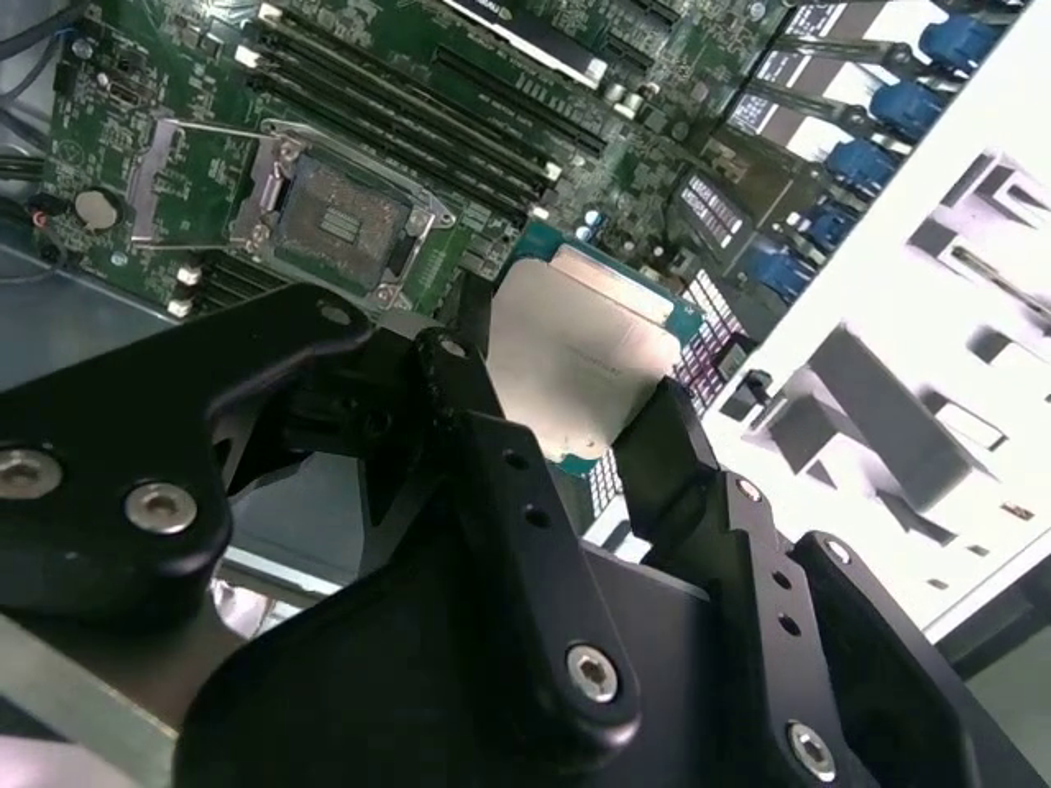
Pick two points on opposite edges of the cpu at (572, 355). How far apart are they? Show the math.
True size ≈ 4.1 cm
Endpoints: (491, 309), (646, 398)
Size in the image = √((646 - 491)² + (398 - 309)²) = 179 px
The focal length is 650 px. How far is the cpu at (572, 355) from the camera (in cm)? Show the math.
Distance from the camera = focal length × true size / size in the image = 650 × 4.1 / 179 = 14.9 cm
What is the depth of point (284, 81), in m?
0.303
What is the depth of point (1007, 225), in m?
0.349
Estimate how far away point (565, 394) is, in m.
0.149
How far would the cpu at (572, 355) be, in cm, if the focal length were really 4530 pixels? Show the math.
Distance from the camera = focal length × true size / size in the image = 4530 × 4.1 / 179 = 103.8 cm
